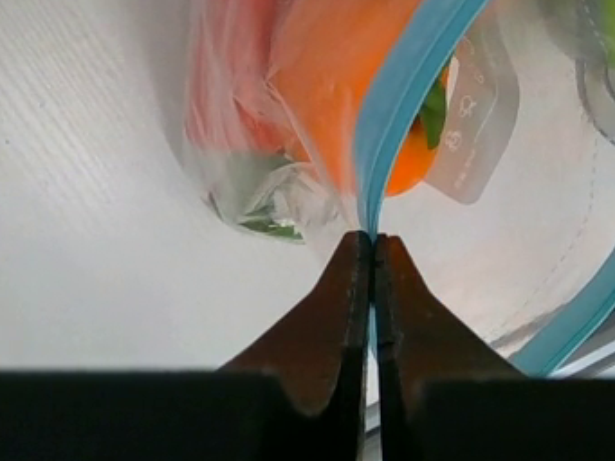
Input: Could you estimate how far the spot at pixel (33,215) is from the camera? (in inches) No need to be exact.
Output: Around 13 in.
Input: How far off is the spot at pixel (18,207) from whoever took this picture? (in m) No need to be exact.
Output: Looks like 0.32 m.
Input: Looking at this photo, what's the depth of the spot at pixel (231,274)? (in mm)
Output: Maybe 358 mm.
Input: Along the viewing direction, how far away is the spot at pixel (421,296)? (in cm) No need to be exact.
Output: Roughly 11 cm from the viewpoint.
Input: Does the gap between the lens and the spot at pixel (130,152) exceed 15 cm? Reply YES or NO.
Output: YES
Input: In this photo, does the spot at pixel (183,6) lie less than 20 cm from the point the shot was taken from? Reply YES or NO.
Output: NO
